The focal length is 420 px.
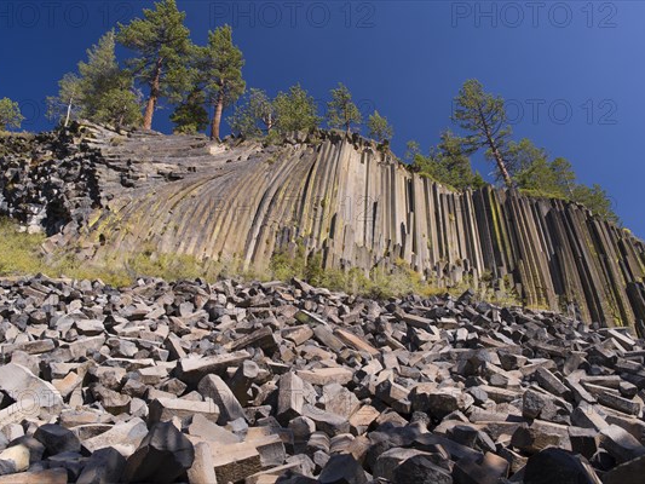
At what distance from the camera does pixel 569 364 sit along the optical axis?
15.3 ft

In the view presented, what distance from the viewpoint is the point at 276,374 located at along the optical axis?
366 cm

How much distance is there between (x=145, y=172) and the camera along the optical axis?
14417 mm

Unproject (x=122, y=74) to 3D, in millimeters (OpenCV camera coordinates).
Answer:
(-13489, -11333, 28667)

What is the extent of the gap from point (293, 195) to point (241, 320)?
8.55m

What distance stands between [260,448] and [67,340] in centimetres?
307

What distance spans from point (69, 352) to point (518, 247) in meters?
13.1

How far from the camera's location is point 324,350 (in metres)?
4.55

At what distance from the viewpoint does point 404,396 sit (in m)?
3.09

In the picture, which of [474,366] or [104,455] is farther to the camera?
[474,366]

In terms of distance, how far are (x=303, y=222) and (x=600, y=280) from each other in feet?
29.8

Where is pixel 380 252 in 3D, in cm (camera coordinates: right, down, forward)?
(176, 31, 1274)

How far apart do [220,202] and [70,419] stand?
10.6m

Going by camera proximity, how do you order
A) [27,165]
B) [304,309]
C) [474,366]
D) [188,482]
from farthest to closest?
1. [27,165]
2. [304,309]
3. [474,366]
4. [188,482]

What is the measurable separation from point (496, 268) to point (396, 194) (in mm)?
4462

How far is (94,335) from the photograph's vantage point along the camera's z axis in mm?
4513

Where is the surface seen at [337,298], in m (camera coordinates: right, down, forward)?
(0.27, 1.02, 7.67)

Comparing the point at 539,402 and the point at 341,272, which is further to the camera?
the point at 341,272

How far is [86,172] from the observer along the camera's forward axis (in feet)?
47.2

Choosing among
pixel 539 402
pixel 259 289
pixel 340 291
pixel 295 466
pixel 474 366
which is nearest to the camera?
pixel 295 466

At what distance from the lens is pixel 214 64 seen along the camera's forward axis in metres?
27.9

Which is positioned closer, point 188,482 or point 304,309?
point 188,482

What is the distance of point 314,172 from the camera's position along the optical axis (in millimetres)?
15459
